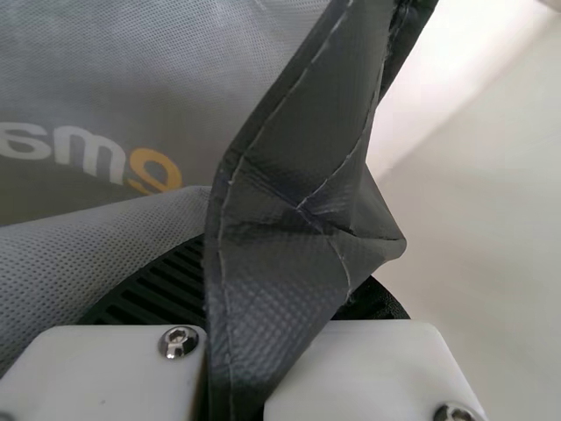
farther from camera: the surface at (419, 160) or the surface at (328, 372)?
the surface at (419, 160)
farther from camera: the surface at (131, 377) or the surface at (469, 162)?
the surface at (469, 162)
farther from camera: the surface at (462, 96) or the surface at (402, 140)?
the surface at (402, 140)
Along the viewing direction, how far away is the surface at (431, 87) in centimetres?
30 cm
